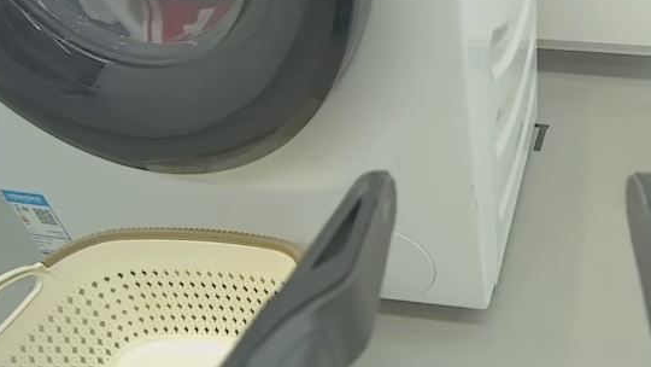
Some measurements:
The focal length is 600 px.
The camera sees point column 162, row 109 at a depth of 58.1 centimeters.
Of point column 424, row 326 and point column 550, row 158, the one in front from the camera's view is point column 424, row 326.
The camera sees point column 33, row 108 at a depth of 63.4 centimeters.
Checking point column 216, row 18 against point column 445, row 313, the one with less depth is point column 216, row 18.
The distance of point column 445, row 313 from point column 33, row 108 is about 46.5 centimeters.
